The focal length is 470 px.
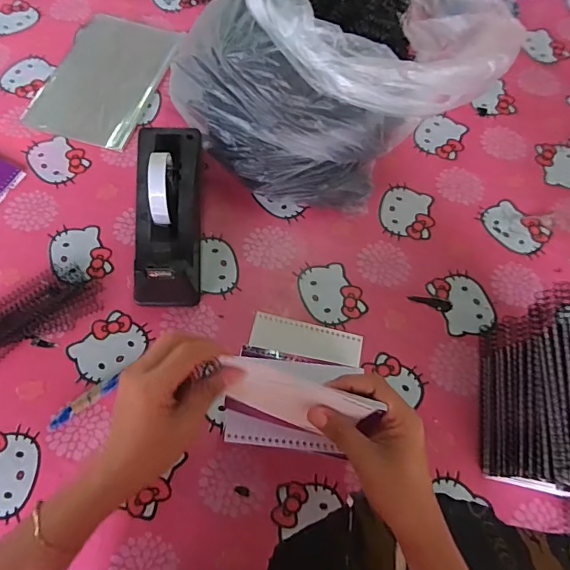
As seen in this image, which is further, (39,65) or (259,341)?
(39,65)

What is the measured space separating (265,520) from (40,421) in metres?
0.26

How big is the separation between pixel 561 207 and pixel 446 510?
1.454 ft

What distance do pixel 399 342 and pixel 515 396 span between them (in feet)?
0.45

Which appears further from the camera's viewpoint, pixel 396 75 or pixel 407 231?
pixel 407 231

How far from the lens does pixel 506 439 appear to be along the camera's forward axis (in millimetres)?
495

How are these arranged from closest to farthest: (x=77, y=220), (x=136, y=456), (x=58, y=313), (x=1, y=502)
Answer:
(x=136, y=456), (x=1, y=502), (x=58, y=313), (x=77, y=220)

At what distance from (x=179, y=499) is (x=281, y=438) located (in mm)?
139

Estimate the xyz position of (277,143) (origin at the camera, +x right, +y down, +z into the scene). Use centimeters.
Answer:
(-1.1, -17.5, 56.8)

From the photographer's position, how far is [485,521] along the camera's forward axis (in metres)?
0.52

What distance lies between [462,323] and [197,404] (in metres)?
0.38

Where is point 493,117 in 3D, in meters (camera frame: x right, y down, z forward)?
(0.325, -0.267, 0.758)

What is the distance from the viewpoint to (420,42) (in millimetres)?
615

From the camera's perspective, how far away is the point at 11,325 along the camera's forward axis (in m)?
0.54

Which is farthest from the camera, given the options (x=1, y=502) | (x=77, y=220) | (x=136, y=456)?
(x=77, y=220)

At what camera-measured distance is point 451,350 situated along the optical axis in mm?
591

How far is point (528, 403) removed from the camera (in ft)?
1.53

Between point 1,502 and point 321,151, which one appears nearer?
point 1,502

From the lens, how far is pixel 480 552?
1.683 ft

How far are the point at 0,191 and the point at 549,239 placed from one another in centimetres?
74.9

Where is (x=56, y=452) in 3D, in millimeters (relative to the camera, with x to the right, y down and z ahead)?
(-245, 178, 490)

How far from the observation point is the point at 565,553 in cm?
52.0

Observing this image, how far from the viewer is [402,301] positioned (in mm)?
609
